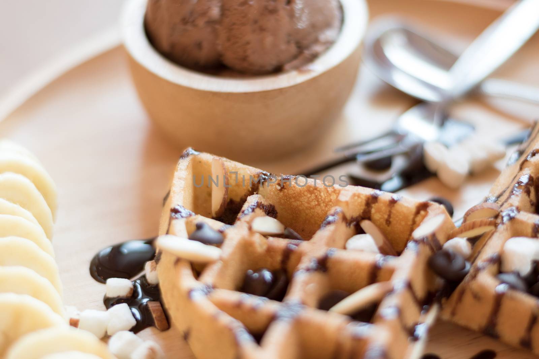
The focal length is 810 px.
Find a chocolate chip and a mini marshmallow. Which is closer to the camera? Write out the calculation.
Chocolate chip: at (265, 283), depth ~ 19.9 cm
Mini marshmallow: at (454, 170), depth ~ 25.4 cm
Depths: 19.9 < 25.4
Answer: chocolate chip
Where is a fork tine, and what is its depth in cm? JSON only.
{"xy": [368, 141], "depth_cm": 28.2}
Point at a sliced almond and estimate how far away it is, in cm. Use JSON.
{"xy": [188, 248], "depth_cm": 20.1}
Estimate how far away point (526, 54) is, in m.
0.31
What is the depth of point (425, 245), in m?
0.20
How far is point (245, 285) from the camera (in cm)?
20.2
